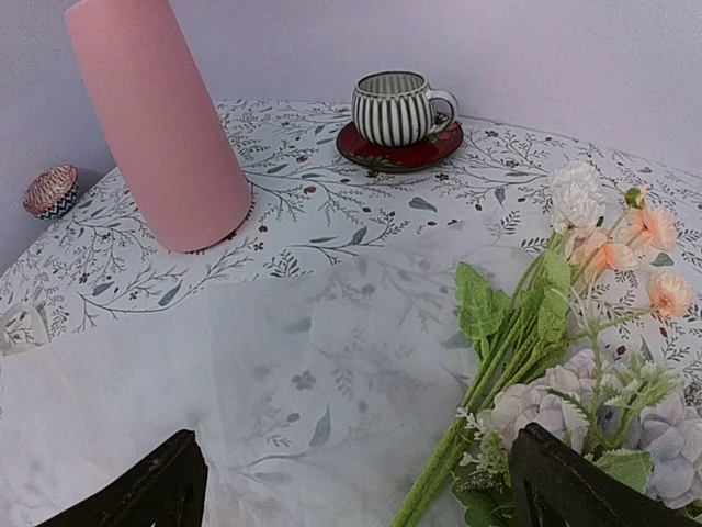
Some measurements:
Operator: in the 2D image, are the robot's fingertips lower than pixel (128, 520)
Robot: No.
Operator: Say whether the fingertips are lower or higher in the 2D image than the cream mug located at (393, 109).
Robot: In the 2D image, the fingertips appear lower than the cream mug located at (393, 109).
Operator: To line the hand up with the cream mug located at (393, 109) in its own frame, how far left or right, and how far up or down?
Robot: The alignment correction needed for the cream mug located at (393, 109) in the gripper frame is 45 millimetres right and 74 millimetres up.
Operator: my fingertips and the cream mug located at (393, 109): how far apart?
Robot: About 370 millimetres from the cream mug located at (393, 109).
